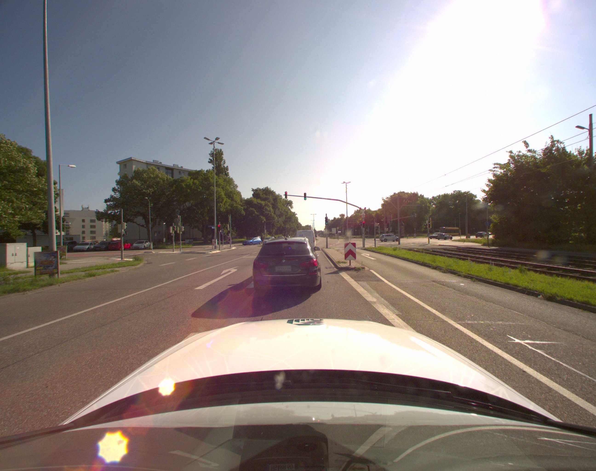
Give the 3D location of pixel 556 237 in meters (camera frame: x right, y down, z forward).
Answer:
(24.31, 0.34, 21.30)

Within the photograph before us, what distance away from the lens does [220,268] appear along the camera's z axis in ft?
36.4

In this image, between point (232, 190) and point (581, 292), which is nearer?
point (581, 292)

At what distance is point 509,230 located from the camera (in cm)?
2620

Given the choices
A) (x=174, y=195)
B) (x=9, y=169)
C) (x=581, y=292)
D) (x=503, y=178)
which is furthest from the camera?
(x=174, y=195)

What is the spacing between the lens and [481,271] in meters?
8.24

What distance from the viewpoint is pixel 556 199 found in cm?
2021

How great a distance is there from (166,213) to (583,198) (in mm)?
61051

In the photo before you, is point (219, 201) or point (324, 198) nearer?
point (324, 198)

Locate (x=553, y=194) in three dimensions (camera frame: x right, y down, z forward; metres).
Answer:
(22.97, -3.57, 20.38)

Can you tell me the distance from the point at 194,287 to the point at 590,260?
67.1ft

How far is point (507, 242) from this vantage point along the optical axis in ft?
81.6

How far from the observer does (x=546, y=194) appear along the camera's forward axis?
68.1 ft

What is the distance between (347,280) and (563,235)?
1034 inches

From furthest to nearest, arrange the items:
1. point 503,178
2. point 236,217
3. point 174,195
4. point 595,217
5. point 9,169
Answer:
point 236,217, point 174,195, point 503,178, point 9,169, point 595,217

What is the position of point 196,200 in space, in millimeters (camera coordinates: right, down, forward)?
(-26583, -8285, 56083)

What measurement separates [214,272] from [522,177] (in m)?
30.0

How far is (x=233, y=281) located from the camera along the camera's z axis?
7731 millimetres

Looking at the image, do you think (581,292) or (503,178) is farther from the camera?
(503,178)

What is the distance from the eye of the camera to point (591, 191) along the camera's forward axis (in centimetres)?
1807

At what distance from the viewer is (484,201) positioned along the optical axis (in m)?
28.4

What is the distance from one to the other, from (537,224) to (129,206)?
63.9 meters

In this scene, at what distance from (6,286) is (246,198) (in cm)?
6136
